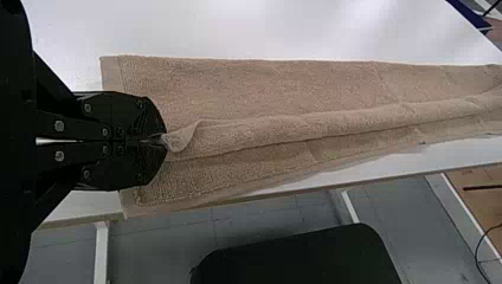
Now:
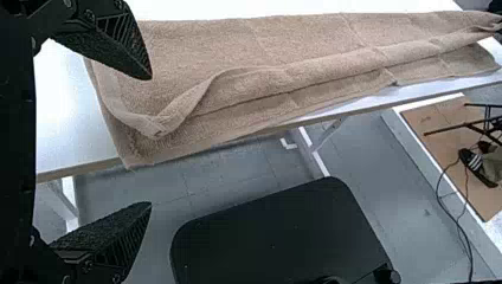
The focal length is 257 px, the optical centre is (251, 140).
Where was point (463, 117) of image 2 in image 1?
out of view
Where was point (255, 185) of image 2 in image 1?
[279, 219]
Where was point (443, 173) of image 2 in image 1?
[484, 235]
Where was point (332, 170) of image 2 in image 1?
[360, 215]
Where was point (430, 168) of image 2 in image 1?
[469, 228]
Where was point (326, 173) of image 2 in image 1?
[354, 216]
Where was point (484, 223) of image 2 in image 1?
out of view
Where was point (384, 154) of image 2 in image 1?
[417, 204]
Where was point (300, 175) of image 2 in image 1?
[326, 214]
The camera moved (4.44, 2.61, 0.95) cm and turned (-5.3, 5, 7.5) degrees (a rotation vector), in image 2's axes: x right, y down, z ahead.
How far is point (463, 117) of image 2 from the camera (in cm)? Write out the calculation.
Same point in image 1: out of view, so can't triangulate
Depth by eye: about 180.1 cm
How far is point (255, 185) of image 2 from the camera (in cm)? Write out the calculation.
Same point in image 1: (279, 219)
Lens distortion: small
With the camera's turn undone = (279, 219) rotated by (5.3, -5, -7.5) degrees = (264, 190)
Shift in x = 264 - 255 = 9 px, too small to triangulate
Depth by eye: about 114.5 cm
